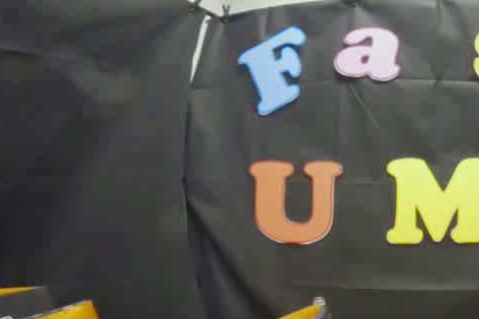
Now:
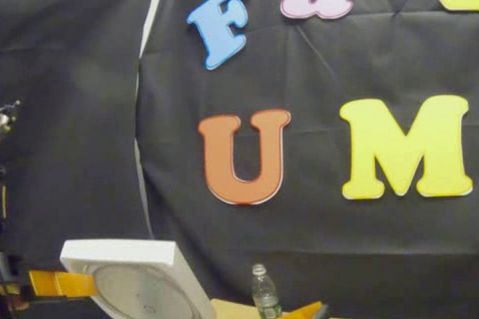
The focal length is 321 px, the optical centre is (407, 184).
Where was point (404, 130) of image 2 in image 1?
[442, 187]
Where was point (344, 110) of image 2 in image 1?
[390, 167]
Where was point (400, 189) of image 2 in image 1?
[436, 236]
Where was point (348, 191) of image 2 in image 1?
[391, 236]
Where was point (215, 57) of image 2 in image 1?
[268, 104]
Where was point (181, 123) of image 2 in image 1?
[230, 163]
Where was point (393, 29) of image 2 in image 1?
[435, 95]
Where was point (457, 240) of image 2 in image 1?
out of view
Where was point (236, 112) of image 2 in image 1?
[290, 159]
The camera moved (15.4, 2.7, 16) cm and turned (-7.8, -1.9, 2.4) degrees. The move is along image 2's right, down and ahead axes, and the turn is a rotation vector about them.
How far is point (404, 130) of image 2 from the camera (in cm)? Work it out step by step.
Same point in image 1: (442, 187)
Lens distortion: too large to triangulate
Depth: about 86.7 cm
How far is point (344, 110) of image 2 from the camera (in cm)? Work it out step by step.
Same point in image 1: (390, 167)
Lens distortion: too large to triangulate
Depth: about 86.7 cm
